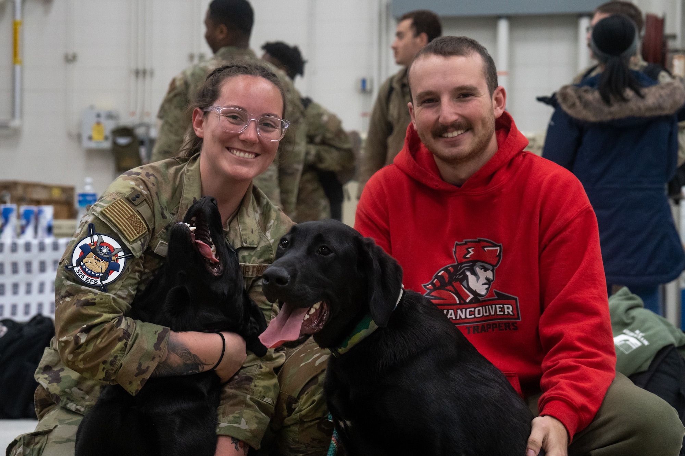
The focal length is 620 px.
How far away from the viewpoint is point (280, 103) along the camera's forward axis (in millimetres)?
1936

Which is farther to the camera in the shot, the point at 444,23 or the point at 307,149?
the point at 444,23

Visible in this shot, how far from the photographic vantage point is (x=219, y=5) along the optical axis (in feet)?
11.6

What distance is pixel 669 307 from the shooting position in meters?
4.29

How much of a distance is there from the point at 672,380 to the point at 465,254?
96cm

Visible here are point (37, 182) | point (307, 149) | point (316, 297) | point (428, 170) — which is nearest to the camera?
point (316, 297)

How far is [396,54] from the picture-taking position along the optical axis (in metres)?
4.11

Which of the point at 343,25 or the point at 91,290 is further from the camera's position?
the point at 343,25

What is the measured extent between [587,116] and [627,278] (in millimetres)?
869

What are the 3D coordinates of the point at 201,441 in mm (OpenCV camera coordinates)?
(-368, 559, 1622)

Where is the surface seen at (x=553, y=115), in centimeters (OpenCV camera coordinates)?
(114, -61, 336)

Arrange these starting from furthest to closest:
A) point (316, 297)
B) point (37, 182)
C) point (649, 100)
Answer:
point (37, 182), point (649, 100), point (316, 297)

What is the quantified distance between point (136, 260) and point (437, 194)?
916 millimetres

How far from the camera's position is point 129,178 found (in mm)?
1763

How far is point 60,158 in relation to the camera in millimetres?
8328

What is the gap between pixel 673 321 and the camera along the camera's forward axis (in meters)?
4.31

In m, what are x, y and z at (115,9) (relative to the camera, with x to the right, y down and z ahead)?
(-3.02, -2.92, 8.27)

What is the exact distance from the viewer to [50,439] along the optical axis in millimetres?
1701

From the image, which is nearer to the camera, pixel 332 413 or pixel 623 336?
pixel 332 413

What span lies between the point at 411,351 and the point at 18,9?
335 inches

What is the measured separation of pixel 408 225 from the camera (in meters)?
1.92

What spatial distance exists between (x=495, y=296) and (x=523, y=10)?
680cm

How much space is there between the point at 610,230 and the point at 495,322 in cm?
180
